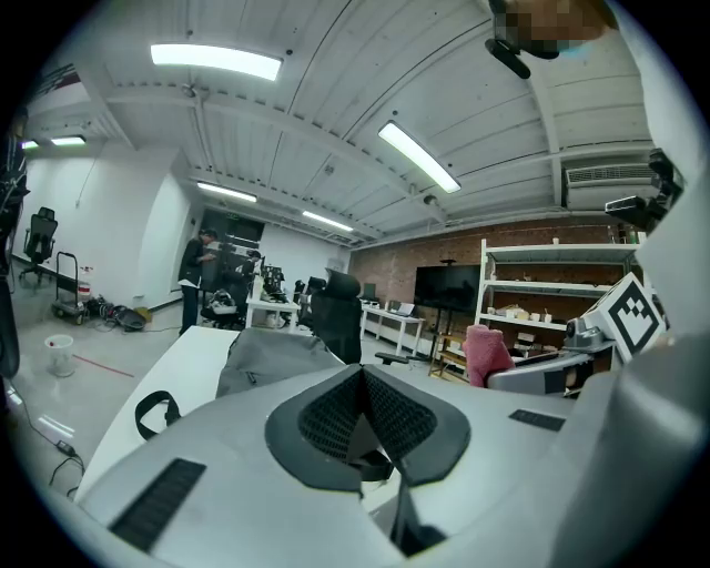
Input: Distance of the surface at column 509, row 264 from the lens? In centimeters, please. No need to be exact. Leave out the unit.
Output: 205
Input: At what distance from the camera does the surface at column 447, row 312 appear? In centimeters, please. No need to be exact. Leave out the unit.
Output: 273
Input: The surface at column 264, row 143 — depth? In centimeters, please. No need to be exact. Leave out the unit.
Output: 182
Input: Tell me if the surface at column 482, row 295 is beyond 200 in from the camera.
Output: no
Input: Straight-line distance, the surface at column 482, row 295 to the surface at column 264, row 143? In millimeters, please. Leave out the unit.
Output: 3645
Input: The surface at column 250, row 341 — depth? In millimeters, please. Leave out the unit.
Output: 402
